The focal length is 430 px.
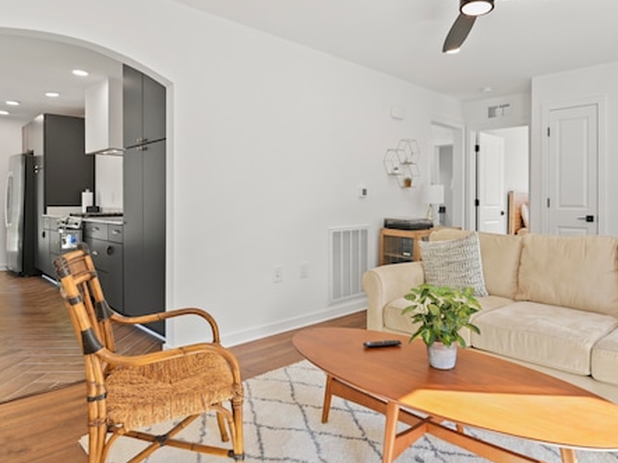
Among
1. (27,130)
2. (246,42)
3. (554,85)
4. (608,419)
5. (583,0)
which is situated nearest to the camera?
(608,419)

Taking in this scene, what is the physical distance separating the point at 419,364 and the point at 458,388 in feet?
0.82

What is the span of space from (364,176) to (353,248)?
2.49ft

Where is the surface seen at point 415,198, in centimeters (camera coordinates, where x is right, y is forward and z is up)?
(128, 501, 40)

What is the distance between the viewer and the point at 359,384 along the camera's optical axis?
5.19ft

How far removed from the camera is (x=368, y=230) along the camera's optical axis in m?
4.48

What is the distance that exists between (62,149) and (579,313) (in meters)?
6.61

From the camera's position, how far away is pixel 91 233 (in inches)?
185

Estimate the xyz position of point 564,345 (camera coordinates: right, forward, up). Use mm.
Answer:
(1247, 1986, -554)

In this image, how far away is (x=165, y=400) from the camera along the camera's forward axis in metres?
1.56

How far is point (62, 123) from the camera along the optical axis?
21.1 feet

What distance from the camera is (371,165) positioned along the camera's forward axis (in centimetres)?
446

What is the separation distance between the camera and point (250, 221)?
349cm

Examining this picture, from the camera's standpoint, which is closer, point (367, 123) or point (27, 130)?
point (367, 123)

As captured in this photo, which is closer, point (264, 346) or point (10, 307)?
point (264, 346)

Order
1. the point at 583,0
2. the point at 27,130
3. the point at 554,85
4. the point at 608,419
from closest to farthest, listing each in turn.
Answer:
the point at 608,419 < the point at 583,0 < the point at 554,85 < the point at 27,130

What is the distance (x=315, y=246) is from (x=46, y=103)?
4.58 meters

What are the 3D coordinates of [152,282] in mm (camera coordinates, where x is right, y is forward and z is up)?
(-1187, 3525, -386)

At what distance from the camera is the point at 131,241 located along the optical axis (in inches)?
150

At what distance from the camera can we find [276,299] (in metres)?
3.70

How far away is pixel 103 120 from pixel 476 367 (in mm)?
4703

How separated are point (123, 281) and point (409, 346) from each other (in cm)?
289

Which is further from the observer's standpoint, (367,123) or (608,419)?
(367,123)
